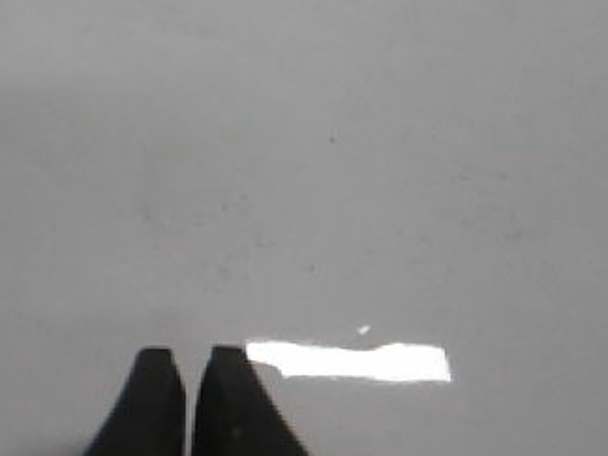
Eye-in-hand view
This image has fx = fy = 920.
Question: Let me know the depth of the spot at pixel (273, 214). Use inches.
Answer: 6.0 in

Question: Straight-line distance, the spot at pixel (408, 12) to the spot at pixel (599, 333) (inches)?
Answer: 2.4 in

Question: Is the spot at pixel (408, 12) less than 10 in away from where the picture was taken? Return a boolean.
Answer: true

